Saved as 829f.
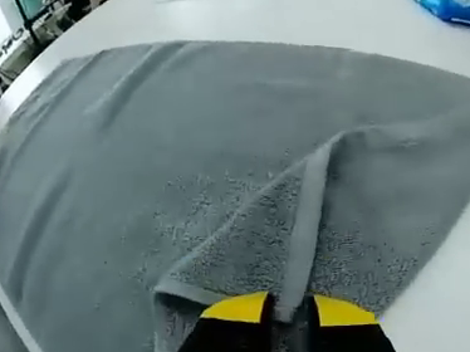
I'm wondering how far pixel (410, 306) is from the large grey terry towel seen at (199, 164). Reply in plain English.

~0.155 metres

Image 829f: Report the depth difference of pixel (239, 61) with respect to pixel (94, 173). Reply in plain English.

0.042 metres farther.

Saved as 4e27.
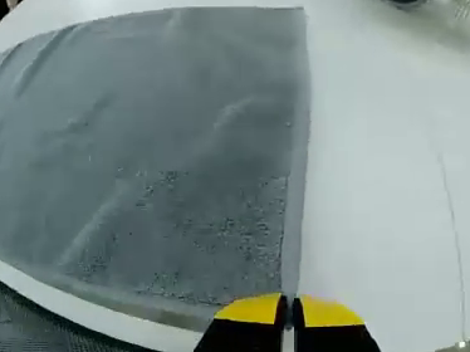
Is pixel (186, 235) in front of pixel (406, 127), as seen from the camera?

Yes

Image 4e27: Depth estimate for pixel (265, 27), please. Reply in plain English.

It's about 0.273 metres away.

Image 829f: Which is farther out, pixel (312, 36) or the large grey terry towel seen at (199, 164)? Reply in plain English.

Pixel (312, 36) sits farther back.

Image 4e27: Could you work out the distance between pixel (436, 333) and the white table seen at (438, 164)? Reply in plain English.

Straight line: 0.138 metres.

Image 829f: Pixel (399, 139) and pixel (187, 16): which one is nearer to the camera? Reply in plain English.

It looks like pixel (399, 139) is nearer.

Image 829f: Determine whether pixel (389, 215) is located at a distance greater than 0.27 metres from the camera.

No

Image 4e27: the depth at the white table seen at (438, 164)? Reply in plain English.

0.173 metres or so.

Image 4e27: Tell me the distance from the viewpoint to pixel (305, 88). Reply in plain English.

Looks like 0.218 metres.

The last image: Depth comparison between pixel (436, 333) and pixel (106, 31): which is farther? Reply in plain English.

That's pixel (106, 31).

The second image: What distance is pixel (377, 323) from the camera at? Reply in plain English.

It's roughly 0.125 metres from the lens.

